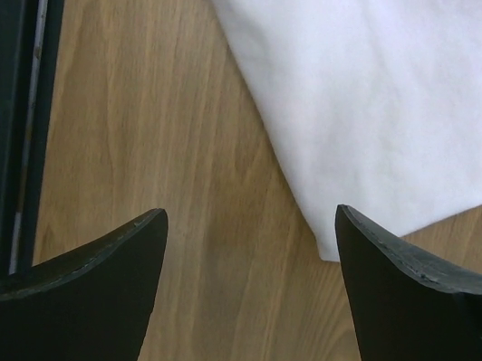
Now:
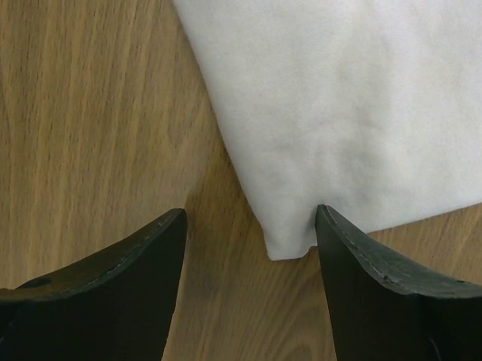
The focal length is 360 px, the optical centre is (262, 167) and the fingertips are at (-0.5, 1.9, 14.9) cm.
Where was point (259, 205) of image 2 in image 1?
[310, 216]
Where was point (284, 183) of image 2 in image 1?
[329, 197]
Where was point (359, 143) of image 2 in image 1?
[385, 163]
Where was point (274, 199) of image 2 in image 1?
[321, 210]
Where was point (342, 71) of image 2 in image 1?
[368, 112]
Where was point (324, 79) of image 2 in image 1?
[355, 118]
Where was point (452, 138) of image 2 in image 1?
[453, 155]
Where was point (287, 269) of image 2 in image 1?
[332, 267]
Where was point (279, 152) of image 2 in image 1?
[324, 174]
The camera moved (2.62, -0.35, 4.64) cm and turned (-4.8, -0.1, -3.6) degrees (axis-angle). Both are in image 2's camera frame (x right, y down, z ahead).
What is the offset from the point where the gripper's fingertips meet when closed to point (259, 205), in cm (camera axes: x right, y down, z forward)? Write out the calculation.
In image 1: (310, 216)
Lens distortion: small
Corrected for the turn = (310, 216) rotated by (4.8, 0.1, 3.6) degrees = (308, 188)
Shift in x = 308 - 259 = 49 px
Pixels from centre = 308 - 262 = 46 px
Depth = (focal length * move right - pixels from centre * move ahead) / shift = (360 * 2.62 - 46 * 4.64) / 49 = (943.2 - 213.44) / 49 = 729.76 / 49 = 14.9 cm
Right of the camera = (x - centre x) * depth / focal length = (259 - 262) * 14.9 / 360 = -0.1 cm
Down from the camera = (y - centre y) * depth / focal length = (205 - 167) * 14.9 / 360 = 1.6 cm
Offset = (right, down, depth) - fingertips = (-0.1, 1.6, 14.9) - (-0.5, 1.9, 14.9) = (0.4, -0.3, 0.0) cm
Between the fingers? yes
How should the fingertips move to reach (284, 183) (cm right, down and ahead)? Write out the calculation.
In image 1: (329, 197)
Lens distortion: small
Corrected for the turn = (329, 197) rotated by (4.8, 0.1, 3.6) degrees = (328, 171)
Shift in x = 328 - 284 = 44 px
Pixels from centre = 328 - 262 = 66 px
Depth = (focal length * move right - pixels from centre * move ahead) / shift = (360 * 2.62 - 66 * 4.64) / 44 = (943.2 - 306.24) / 44 = 636.96 / 44 = 14.5 cm
Right of the camera = (x - centre x) * depth / focal length = (284 - 262) * 14.5 / 360 = 0.9 cm
Down from the camera = (y - centre y) * depth / focal length = (183 - 167) * 14.5 / 360 = 0.6 cm
Offset = (right, down, depth) - fingertips = (0.9, 0.6, 14.5) - (-0.5, 1.9, 14.9) = (1.4, -1.3, -0.4) cm
Between the fingers? maybe
